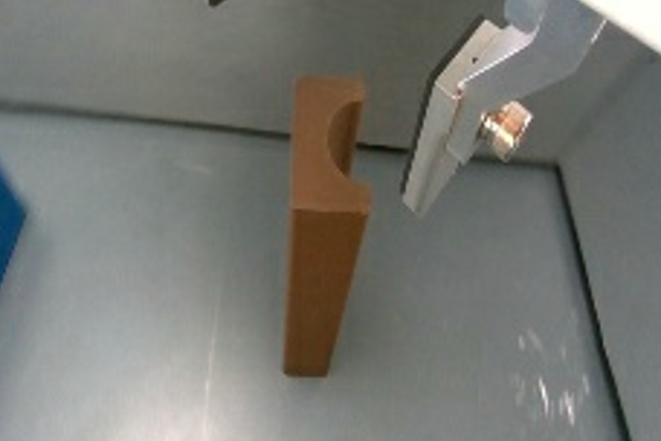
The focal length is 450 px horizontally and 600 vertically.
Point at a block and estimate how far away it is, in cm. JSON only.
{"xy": [331, 213], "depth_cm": 15.9}
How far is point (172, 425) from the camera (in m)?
0.264
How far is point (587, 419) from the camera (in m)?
0.274
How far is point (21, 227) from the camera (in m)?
0.317
